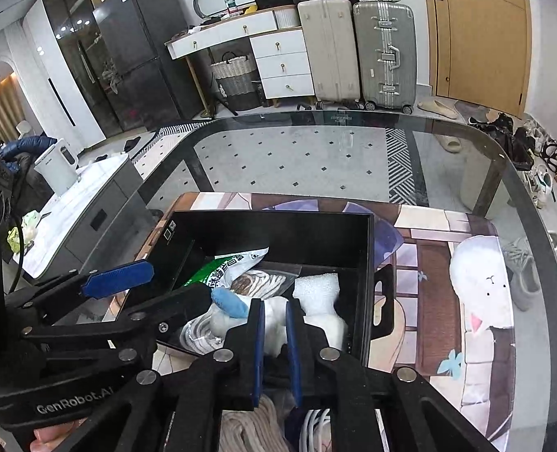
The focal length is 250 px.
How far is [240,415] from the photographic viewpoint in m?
0.129

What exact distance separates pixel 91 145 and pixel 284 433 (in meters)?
3.530

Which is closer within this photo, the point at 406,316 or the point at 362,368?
the point at 362,368

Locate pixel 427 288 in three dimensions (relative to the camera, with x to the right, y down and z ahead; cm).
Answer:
(13.7, 5.5, 19.5)

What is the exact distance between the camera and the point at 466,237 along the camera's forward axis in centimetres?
22.0

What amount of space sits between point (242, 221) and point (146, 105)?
2238 millimetres

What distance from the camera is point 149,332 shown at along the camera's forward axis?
0.091m

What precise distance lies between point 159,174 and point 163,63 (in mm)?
1657

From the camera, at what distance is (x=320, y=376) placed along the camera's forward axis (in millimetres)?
69

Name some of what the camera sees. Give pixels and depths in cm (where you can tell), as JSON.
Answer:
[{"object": "black box", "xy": [274, 216], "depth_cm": 19.4}, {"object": "white cable", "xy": [314, 431]}, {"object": "green-and-white sachet", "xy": [217, 272], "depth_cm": 19.8}, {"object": "white soft wad", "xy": [274, 322]}]

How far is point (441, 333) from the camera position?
0.541ft

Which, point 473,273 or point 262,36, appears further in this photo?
point 262,36

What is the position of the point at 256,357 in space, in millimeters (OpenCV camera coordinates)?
(-7, 45, 77)

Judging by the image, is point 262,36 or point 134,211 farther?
point 262,36

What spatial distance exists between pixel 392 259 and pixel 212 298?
0.173 metres

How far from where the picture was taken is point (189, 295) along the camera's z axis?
0.410 feet

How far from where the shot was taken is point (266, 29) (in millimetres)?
1192

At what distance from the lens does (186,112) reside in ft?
6.070
